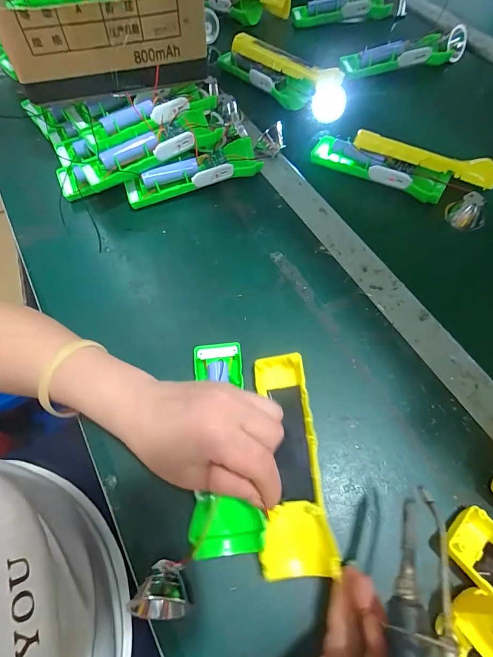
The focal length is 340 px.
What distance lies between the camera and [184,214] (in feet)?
1.353

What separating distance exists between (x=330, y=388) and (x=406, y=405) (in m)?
0.067

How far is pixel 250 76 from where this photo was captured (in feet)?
1.664

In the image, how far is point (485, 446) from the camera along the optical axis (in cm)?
28.6

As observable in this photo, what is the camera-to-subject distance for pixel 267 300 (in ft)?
1.159

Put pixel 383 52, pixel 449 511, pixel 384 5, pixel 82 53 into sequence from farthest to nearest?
1. pixel 384 5
2. pixel 383 52
3. pixel 82 53
4. pixel 449 511

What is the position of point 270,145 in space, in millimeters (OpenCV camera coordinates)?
(30, -231, 431)

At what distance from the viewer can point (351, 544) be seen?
0.254 metres

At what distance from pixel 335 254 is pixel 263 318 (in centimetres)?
11.5

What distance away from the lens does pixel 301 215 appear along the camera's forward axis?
0.408 metres

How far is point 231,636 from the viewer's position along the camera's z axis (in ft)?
0.767

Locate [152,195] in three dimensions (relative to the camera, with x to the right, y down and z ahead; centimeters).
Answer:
(-11.2, -15.7, 40.4)

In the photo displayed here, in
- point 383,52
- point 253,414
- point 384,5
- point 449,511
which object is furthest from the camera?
point 384,5

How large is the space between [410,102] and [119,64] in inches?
19.43

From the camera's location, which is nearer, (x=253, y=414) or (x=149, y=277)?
(x=253, y=414)

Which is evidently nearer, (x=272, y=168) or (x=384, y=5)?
(x=272, y=168)

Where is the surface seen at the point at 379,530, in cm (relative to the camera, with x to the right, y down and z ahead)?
(10.1, 15.3, 25.7)

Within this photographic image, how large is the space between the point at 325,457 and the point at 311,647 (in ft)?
0.406

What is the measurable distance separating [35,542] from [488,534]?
31.1cm

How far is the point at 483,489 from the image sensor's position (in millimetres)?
271

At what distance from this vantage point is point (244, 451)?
8.17 inches

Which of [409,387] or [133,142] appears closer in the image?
[409,387]

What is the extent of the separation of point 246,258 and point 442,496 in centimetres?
28.4
